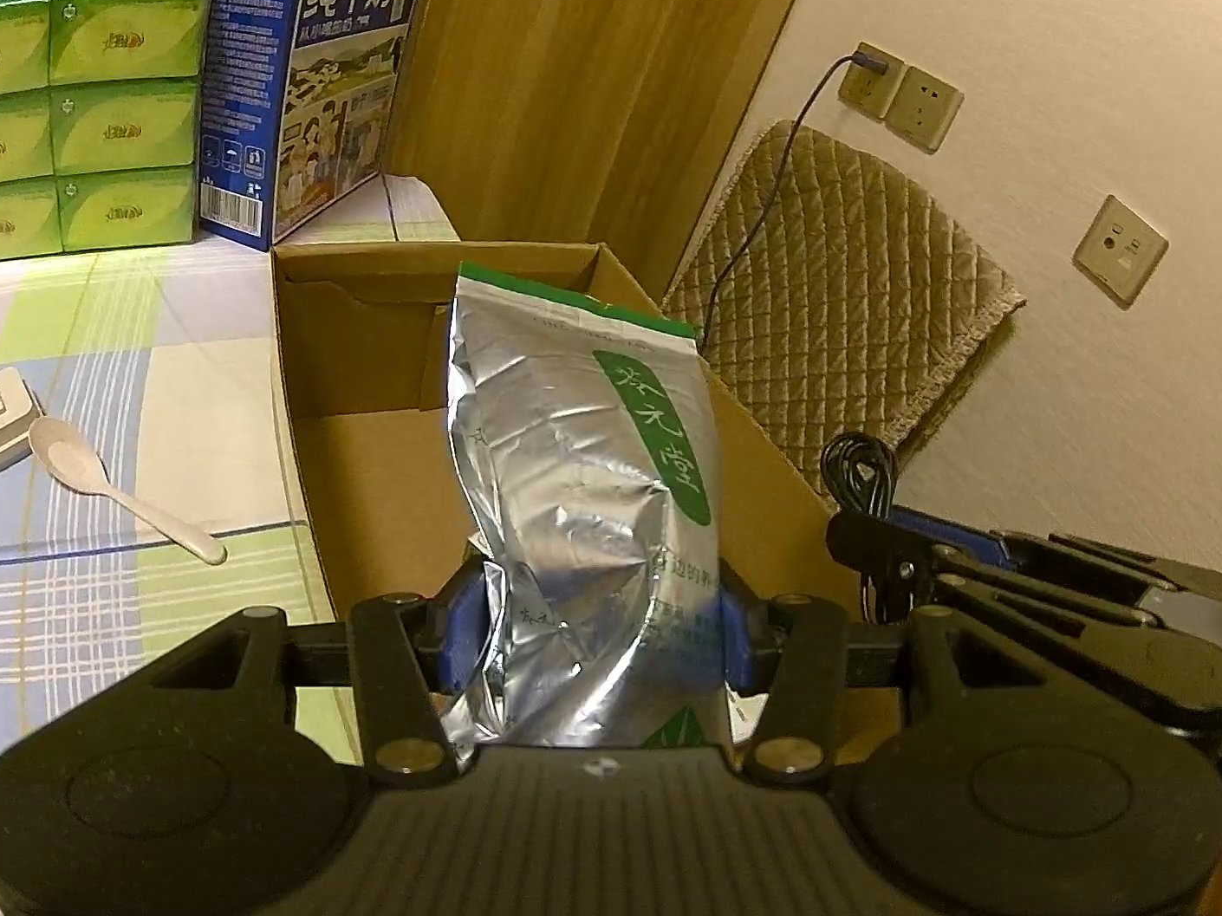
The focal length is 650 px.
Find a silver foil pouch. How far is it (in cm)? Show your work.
Pixel: (581, 415)
Opposite edges: (471, 508), (719, 501)
Apparent span = √((719 - 471)² + (508 - 501)²) = 248 px
Physical span ≈ 5.5 cm
Depth = focal length · physical span / apparent span = 650 · 5.5 / 248 = 14.4 cm
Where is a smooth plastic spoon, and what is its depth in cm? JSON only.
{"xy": [66, 454], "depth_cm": 29.4}
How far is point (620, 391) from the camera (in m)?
0.16
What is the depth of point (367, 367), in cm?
39.3
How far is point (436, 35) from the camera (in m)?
0.59
